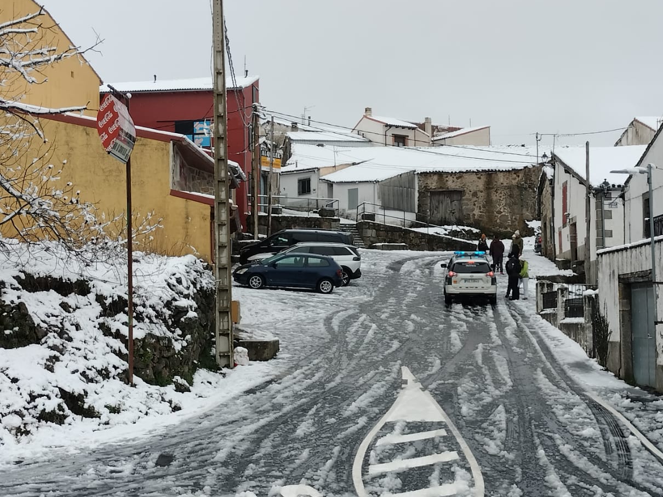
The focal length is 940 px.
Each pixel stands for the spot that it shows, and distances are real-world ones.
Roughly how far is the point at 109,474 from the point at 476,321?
1753 centimetres

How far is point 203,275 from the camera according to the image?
22.9m

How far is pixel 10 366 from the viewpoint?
15.4 m

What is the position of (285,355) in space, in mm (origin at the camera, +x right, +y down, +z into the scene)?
(-1102, 2605, 23002)

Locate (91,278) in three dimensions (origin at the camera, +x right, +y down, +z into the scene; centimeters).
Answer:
(-459, 57, 1845)

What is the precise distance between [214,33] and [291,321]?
10.2 meters

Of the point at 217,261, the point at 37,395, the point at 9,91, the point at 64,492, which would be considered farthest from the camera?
the point at 9,91

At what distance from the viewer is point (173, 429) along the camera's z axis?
614 inches

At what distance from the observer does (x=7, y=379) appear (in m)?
15.1

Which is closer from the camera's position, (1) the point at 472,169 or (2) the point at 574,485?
(2) the point at 574,485

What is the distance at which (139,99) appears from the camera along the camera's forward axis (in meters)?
42.7

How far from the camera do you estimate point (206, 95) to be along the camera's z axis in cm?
4251

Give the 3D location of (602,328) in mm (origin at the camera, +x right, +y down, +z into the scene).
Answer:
(6478, 1916, 22030)

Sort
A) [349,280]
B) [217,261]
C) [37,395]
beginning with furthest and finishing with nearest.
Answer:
[349,280] > [217,261] > [37,395]

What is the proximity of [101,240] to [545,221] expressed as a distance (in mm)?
34093

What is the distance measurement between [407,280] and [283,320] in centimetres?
1141

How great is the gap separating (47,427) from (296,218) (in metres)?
36.9

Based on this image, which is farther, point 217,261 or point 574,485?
point 217,261

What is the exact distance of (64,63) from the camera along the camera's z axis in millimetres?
30844

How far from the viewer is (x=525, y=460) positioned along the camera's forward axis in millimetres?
13229

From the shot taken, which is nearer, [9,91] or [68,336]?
[68,336]

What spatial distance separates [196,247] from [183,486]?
46.3 feet

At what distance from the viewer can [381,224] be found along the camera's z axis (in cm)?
5179
